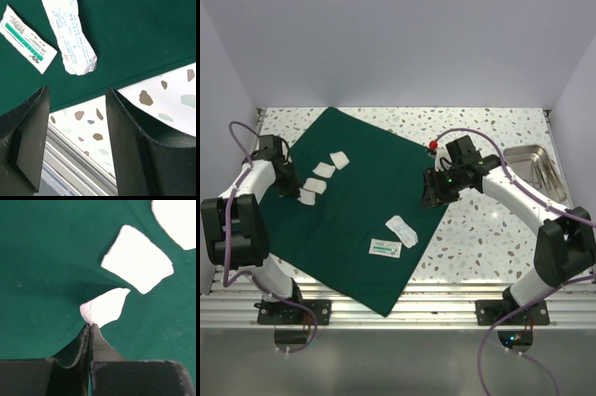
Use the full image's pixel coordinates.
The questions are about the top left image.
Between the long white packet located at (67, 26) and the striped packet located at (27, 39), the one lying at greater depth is the striped packet.
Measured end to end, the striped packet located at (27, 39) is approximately 4 inches.
